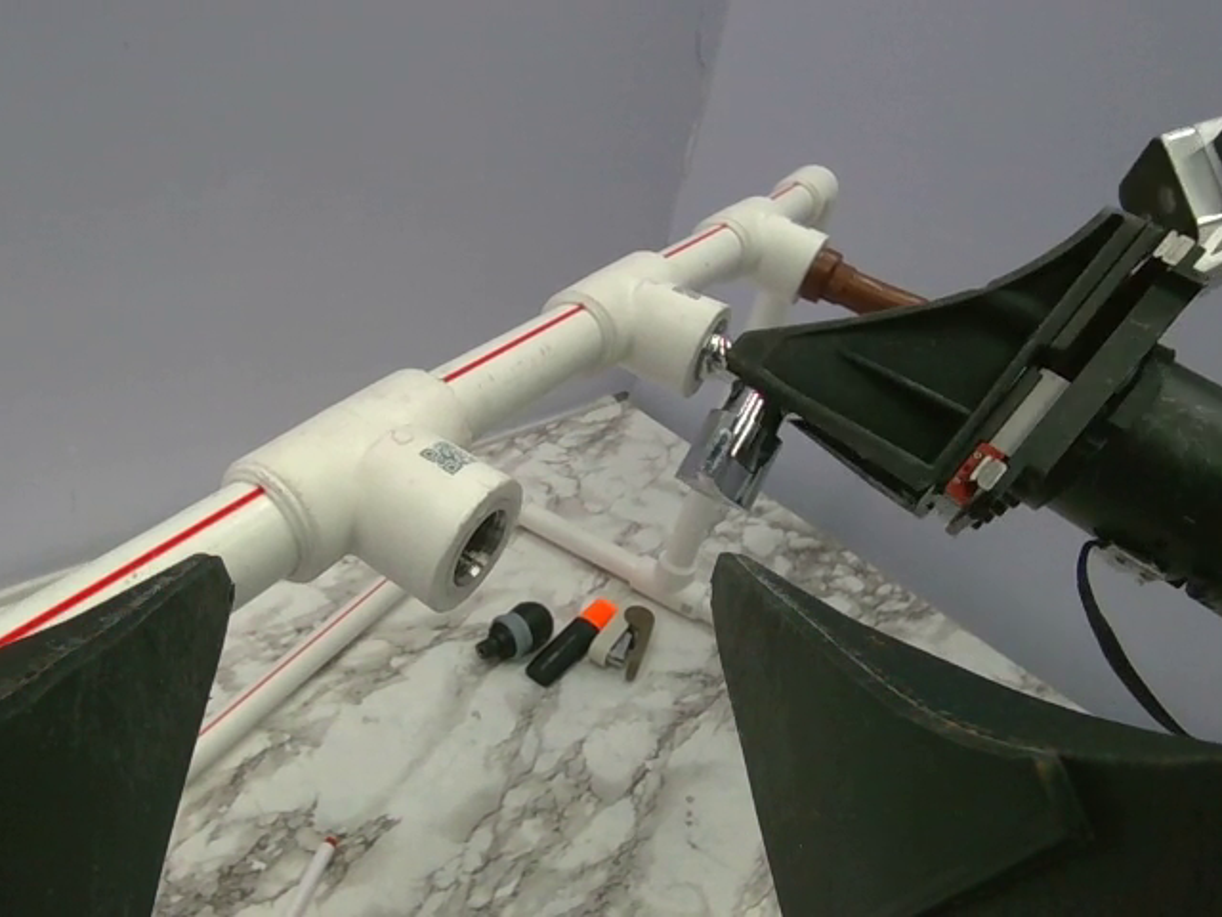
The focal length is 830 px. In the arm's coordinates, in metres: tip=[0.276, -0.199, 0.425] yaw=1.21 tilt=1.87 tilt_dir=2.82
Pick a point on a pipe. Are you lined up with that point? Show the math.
Pipe: at (512, 360)
Going straight down, the gripper lands: below the picture
Error right in the picture ≈ 0.012 m
Error up in the picture ≈ 0.118 m
Picture right, in the arm's axes = (cos(yaw), sin(yaw)) = (cos(1.21), sin(1.21)) = (0.353, 0.936)
Picture up, in the arm's axes = (-sin(yaw), cos(yaw)) = (-0.936, 0.353)
Move = error right · picture right + error up · picture up = 0.012 · (0.353, 0.936) + 0.118 · (-0.936, 0.353) = (-0.106, 0.053) m
Target = tip + move = (0.276, -0.199) + (-0.106, 0.053) = (0.170, -0.146) m
Length of the move = √((-0.106)² + 0.053²) = 0.119 m
Lined up (within 0.02 m)? 0.119 ≥ 0.02, so no
